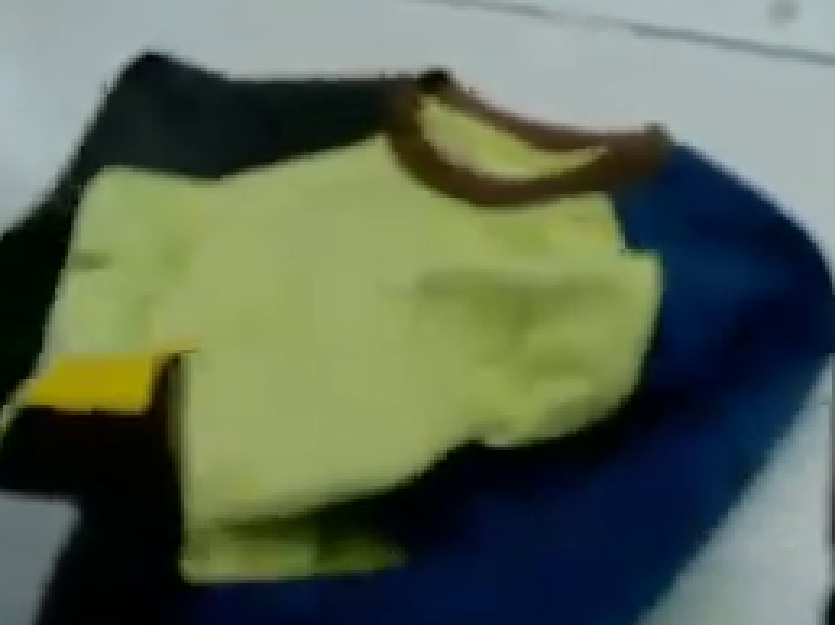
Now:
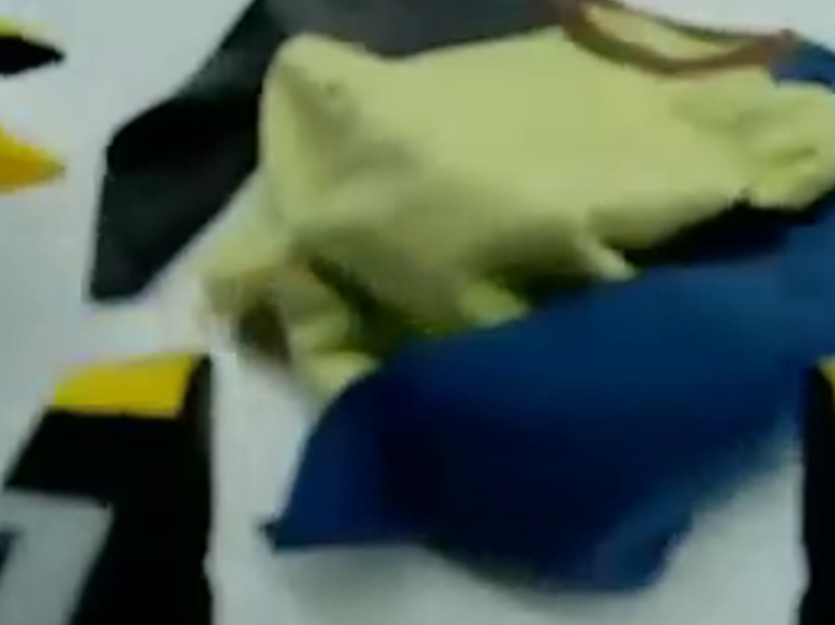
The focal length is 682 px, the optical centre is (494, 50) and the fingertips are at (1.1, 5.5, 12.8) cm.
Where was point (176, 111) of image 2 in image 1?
[20, 242]
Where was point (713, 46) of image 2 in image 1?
[555, 159]
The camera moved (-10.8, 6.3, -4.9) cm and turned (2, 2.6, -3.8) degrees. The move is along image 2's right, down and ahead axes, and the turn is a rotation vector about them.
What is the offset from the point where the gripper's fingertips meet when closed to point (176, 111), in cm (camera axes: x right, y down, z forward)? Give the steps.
Match in image 1: (20, 242)
Lens distortion: too large to triangulate
Estimated depth ≈ 30.3 cm
Right of the camera ≈ -15.4 cm
Down from the camera ≈ 3.0 cm
Offset = (right, down, depth) − fingertips = (-15.4, 3.0, 30.3) − (1.1, 5.5, 12.8) = (-16.5, -2.5, 17.5) cm
Is that point where the fingertips would close? no
